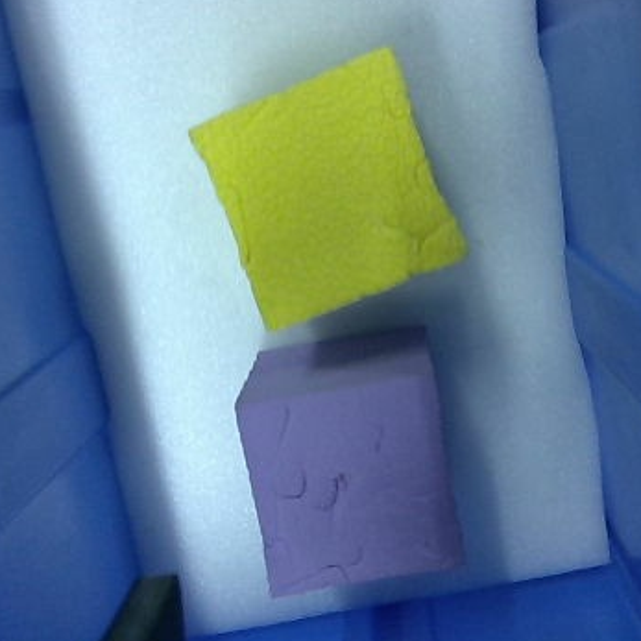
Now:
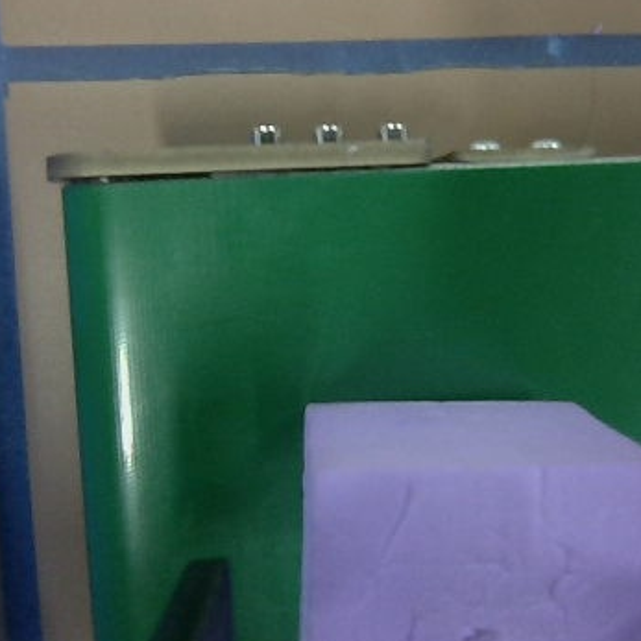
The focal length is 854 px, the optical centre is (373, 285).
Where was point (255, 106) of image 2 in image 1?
out of view
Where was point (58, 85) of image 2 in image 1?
out of view
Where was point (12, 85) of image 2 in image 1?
out of view
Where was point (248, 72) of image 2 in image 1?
out of view
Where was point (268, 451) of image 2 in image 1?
out of view
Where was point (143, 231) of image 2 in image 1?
out of view
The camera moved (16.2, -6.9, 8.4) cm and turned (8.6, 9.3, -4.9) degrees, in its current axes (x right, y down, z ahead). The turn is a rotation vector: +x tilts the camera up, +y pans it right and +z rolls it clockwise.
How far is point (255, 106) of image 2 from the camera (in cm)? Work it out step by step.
Match in image 1: out of view, so can't triangulate
Depth by eye ≈ 24.7 cm
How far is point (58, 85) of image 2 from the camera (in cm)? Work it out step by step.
Match in image 1: out of view, so can't triangulate
Depth by eye ≈ 24.0 cm
